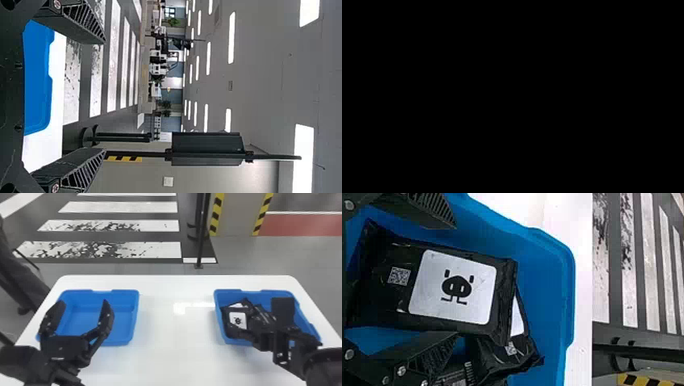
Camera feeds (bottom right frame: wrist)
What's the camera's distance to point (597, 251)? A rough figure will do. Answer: 205 cm
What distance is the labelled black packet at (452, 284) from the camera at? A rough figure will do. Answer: 21 cm
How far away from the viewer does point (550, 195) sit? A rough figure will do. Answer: 39 cm
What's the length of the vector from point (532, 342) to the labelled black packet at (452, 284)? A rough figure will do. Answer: 12 cm
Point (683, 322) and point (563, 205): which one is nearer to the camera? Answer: point (563, 205)
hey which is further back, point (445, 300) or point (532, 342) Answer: point (532, 342)
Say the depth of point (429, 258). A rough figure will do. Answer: 20 cm
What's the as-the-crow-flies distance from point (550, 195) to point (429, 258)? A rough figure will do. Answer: 27 cm
